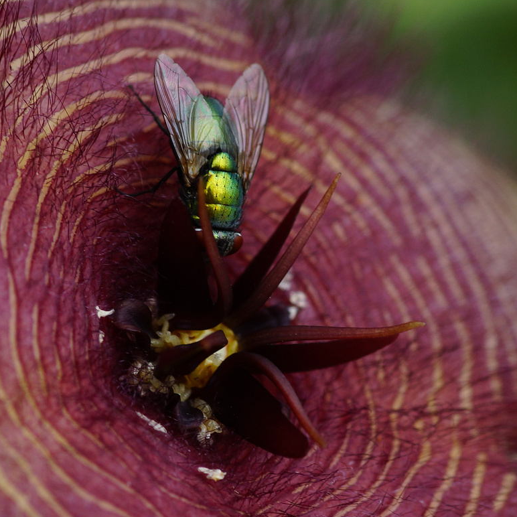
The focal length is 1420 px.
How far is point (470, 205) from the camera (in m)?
0.093
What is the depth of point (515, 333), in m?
0.090
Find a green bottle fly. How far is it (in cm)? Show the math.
Pixel: (213, 143)
Edges: (168, 57), (231, 252)
Size in the image = √((231 - 168)² + (252 - 57)²) = 205 px
Actual size ≈ 1.0 cm
Depth = focal length · actual size / size in the image = 1420 · 1.0 / 205 = 6.9 cm
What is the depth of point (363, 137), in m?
0.089
